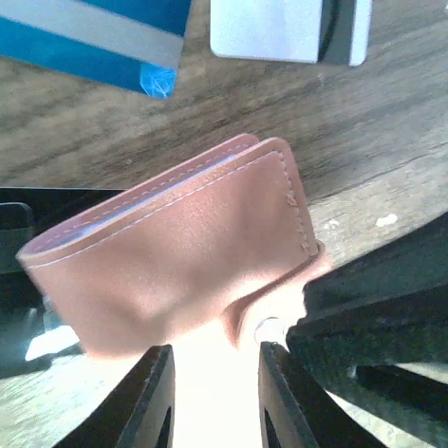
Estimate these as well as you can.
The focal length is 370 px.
Question: How far forward along the gripper's axis does the blue VIP card sit relative to the gripper's fingertips (centimeters)? Answer in JSON.
Answer: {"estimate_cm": 3.7}

Question: Tell me the sideways offset of the blue VIP card relative to the end effector. Give it in centimeters. Answer in JSON. Count right as positive.
Answer: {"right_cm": -2.5}

Question: For the tool to point directly at the blue VIP card, does it move up or down in the camera picture? Answer in JSON.
Answer: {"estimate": "up"}

